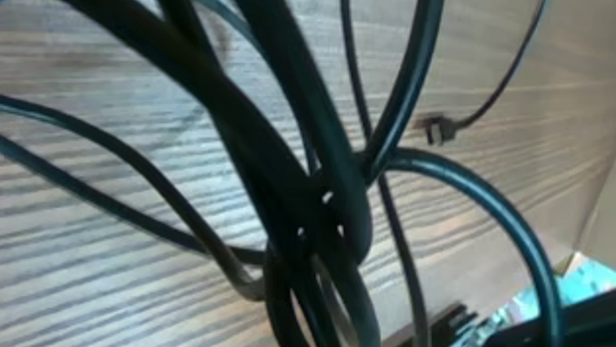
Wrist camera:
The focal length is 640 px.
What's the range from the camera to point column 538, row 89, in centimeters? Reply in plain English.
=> Looking through the camera, point column 538, row 89 is about 48.5 centimeters away.
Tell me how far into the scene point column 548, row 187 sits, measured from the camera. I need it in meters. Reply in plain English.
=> Point column 548, row 187 lies at roughly 0.632 meters from the camera.
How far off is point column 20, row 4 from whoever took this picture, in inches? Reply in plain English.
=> From the viewpoint of this photo, point column 20, row 4 is 6.9 inches away.
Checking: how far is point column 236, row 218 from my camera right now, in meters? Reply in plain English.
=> From where the picture was taken, point column 236, row 218 is about 0.282 meters away.
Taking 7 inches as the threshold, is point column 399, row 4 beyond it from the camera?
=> yes
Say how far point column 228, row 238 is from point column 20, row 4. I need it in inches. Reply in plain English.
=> Measured in 3D, the distance from point column 228, row 238 to point column 20, row 4 is 5.4 inches.
